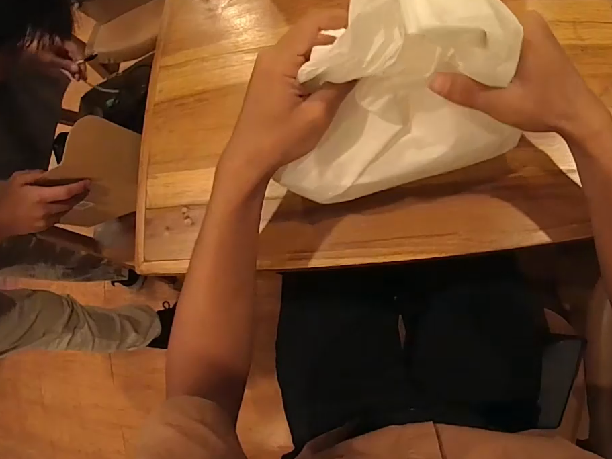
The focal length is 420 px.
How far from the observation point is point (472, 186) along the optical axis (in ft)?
1.18

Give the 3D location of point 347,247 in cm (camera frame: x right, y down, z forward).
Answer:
(3.7, 1.7, 37.4)

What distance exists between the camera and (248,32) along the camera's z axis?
0.45m

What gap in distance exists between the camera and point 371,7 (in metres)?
0.21

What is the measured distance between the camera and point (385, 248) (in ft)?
1.20

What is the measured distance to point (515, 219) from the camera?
0.34 m

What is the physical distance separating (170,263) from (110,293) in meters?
1.05

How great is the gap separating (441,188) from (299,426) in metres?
0.43

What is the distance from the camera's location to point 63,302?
2.696 feet

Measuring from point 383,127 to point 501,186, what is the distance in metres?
0.14

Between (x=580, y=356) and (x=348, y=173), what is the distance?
0.54 m

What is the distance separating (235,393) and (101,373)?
122.8 cm

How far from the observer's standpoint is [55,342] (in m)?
0.82

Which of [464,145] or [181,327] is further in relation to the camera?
[181,327]

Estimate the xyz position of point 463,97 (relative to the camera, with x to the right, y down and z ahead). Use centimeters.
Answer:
(9.9, -8.3, 24.1)

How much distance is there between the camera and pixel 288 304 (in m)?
0.64

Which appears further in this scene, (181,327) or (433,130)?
(181,327)

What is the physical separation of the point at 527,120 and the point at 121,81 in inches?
30.65

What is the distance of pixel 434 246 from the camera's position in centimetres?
35.8

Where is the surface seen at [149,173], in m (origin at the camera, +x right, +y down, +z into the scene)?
(-0.183, -0.060, 0.454)
